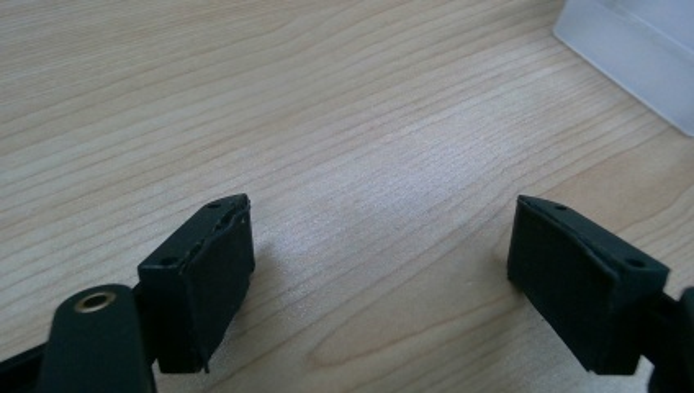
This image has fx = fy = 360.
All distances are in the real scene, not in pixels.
| distance from point 658,130 to point 146,74 | 19.4 centimeters |
| camera depth of point 146,74 | 14.0 centimeters |
| point 378,248 z-depth | 10.5 centimeters |
| camera-to-point 658,130 distance | 12.7 centimeters |
| range to point 265,313 | 9.6 centimeters |
